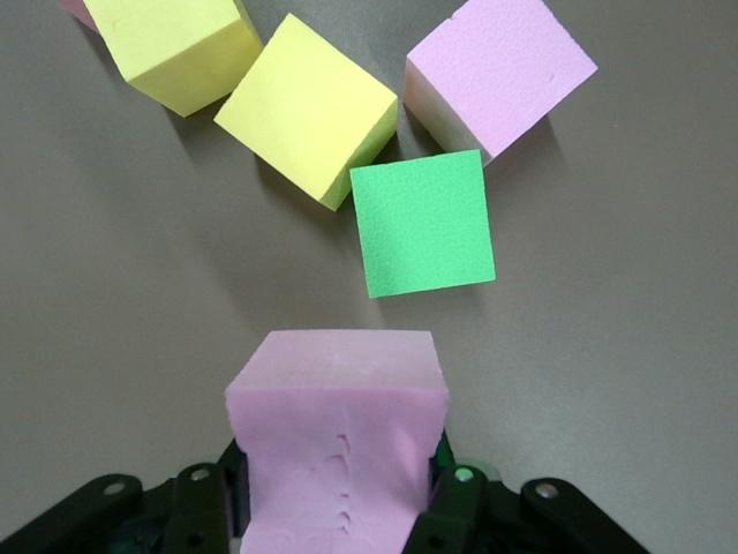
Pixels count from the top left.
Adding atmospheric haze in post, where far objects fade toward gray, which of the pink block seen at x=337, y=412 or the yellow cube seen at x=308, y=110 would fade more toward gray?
The yellow cube.
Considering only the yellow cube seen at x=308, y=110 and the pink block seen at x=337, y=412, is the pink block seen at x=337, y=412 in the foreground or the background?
The foreground.
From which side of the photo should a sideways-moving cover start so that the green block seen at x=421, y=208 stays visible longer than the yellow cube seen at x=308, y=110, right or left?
Left.
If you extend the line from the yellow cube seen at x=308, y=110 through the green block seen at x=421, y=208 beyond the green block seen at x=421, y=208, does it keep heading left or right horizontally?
Right.
